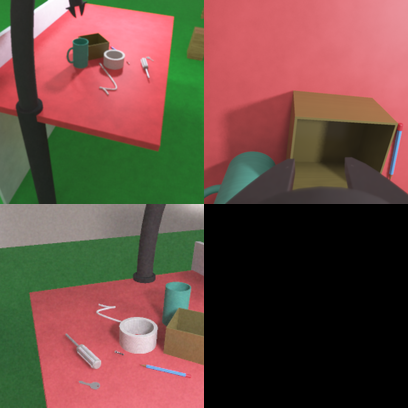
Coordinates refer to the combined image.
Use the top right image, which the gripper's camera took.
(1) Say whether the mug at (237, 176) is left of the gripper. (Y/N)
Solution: Y
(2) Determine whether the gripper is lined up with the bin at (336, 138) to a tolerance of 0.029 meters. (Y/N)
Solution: N
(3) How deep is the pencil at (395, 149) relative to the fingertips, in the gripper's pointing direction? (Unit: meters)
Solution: Roughly 0.181 meters
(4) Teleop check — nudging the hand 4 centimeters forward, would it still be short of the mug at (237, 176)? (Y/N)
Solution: Y
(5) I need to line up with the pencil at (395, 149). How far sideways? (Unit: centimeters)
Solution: Right by 12.0 centimeters
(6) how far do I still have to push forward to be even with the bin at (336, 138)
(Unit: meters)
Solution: Roughly 0.169 meters
